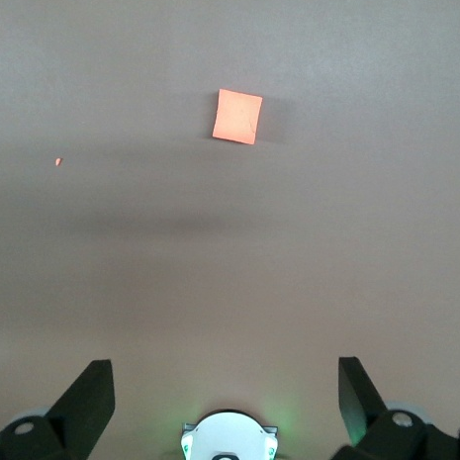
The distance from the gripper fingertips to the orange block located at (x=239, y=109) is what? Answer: Around 0.441 metres
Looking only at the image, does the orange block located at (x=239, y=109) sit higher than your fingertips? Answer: Yes
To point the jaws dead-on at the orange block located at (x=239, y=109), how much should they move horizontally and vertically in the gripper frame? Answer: Left by 0.002 metres, then up by 0.178 metres
